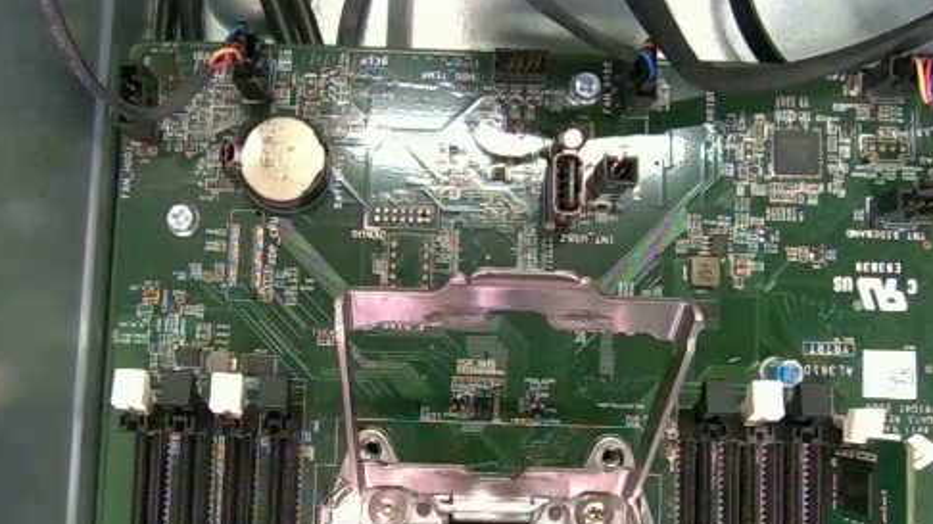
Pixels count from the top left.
[request] Looking at this photo, what's the depth of the white sticker at [891, 369] in cm?
[reply] Close to 18.1 cm.
[request] What gripper opening do I need for the white sticker at [891, 369] in cm?
[reply] 1.3 cm
